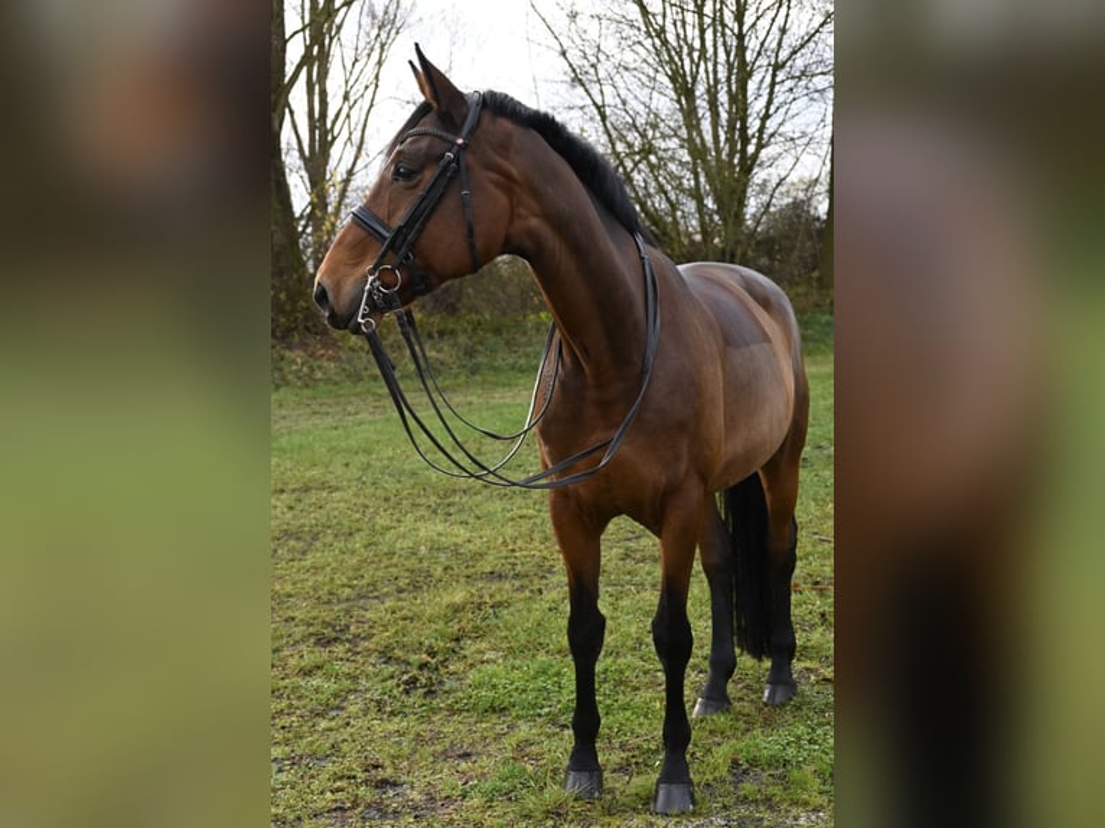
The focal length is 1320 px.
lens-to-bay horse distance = 3.68m
